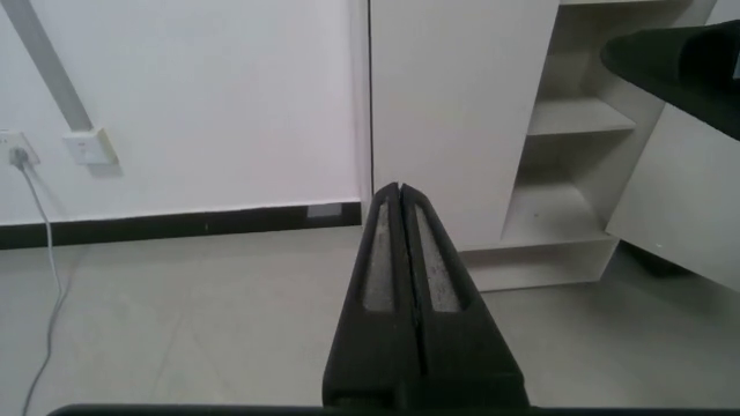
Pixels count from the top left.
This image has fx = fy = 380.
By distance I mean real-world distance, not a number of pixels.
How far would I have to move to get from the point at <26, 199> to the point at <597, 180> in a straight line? 108.9 cm
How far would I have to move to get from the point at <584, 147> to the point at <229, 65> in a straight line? 66.1 cm
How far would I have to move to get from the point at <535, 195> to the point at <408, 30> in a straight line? 45.9 cm
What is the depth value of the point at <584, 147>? 70.0 cm
